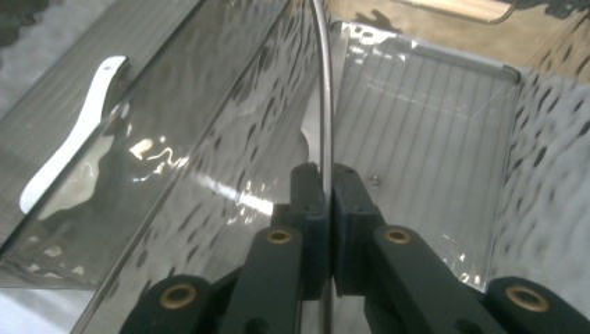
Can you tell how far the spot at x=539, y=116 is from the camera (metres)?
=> 0.175 m
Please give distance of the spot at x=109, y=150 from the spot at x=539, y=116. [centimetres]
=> 23.1 cm
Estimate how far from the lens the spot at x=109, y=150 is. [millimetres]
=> 134 mm
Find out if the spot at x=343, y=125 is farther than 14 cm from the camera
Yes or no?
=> Yes
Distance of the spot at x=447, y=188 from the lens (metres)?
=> 0.188 m
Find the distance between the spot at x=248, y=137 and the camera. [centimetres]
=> 20.8 cm
